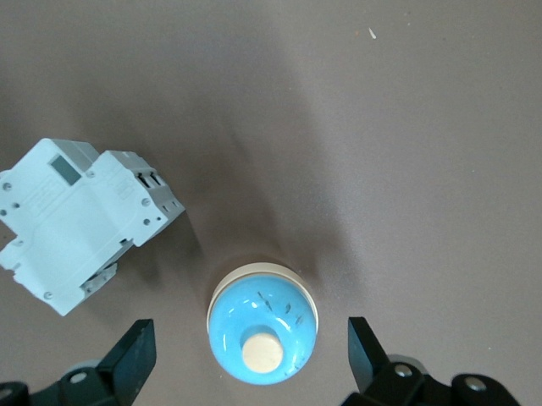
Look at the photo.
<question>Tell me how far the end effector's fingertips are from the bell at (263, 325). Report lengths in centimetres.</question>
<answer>0.8</answer>
